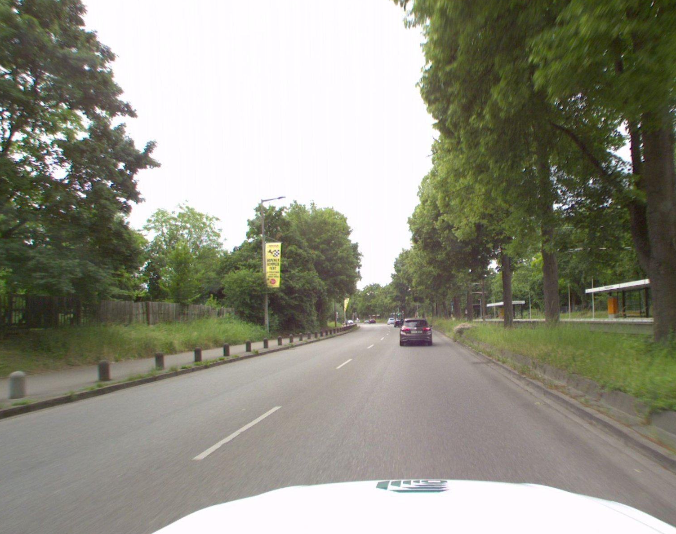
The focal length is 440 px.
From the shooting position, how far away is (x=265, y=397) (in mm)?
8733

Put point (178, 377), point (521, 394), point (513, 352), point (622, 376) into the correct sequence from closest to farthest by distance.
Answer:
1. point (622, 376)
2. point (521, 394)
3. point (513, 352)
4. point (178, 377)

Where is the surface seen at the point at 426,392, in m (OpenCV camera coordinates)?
(1.82, 2.53, 8.53)

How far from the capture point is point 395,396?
324 inches

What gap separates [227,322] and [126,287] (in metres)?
8.75

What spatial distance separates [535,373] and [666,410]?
439cm

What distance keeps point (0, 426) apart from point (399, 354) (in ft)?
42.3

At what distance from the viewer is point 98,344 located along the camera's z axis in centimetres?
1777

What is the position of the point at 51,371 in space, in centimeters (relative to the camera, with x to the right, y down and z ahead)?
(-887, 335, 1513)

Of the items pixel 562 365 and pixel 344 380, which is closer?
pixel 562 365

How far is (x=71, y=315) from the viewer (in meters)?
19.2

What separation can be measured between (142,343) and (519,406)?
57.0ft

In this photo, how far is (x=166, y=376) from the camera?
1380cm

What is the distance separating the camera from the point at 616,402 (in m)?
5.60

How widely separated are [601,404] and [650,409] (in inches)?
41.6

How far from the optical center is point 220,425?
6.62m

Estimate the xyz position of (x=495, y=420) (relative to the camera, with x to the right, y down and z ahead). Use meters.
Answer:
(2.34, 2.24, 6.01)

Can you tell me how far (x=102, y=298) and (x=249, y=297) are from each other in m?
15.5

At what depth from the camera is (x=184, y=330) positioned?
2528 cm

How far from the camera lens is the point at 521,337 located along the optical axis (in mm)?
12576

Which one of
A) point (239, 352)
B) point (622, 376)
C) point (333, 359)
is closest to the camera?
point (622, 376)

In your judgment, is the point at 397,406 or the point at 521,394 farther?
the point at 521,394

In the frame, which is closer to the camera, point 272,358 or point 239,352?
point 272,358
